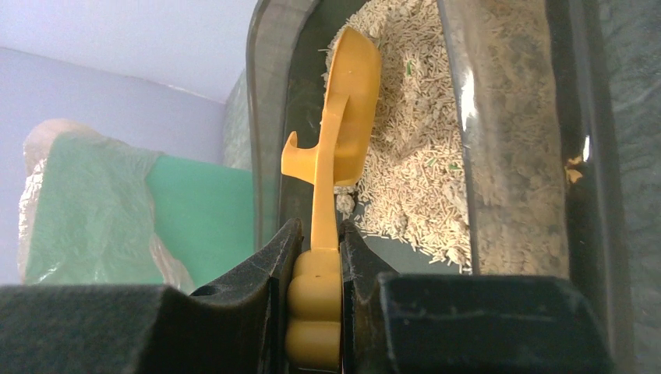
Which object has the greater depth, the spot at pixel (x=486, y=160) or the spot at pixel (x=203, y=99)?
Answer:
spot at pixel (x=203, y=99)
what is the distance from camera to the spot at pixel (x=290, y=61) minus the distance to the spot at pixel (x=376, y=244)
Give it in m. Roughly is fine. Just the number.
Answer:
0.05
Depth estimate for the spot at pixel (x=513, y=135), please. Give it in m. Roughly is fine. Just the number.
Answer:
0.11
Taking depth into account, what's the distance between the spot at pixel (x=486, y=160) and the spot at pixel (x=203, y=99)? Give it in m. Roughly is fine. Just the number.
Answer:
0.93
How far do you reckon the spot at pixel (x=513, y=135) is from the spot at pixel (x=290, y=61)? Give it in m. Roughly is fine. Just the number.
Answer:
0.27
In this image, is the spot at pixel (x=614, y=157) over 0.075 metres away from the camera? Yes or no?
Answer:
Yes.
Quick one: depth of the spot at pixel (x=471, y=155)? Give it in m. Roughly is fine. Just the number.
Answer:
0.11
